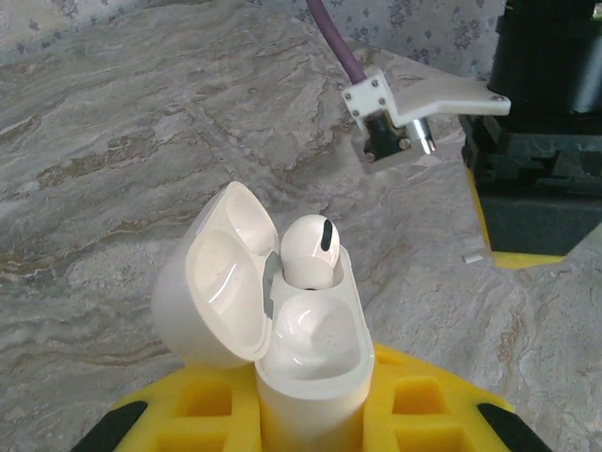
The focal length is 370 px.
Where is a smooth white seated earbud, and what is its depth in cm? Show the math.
Location: (310, 247)
Endpoints: (280, 252), (339, 252)
Apparent size = 339 - 280 = 59 px
Physical size: about 1.2 cm
Depth = focal length * physical size / apparent size = 370 * 1.2 / 59 = 7.5 cm
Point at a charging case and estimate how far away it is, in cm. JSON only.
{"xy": [220, 284], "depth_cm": 6.0}
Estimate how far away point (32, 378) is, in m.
0.23
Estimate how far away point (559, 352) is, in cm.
29.1
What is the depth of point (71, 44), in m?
0.48
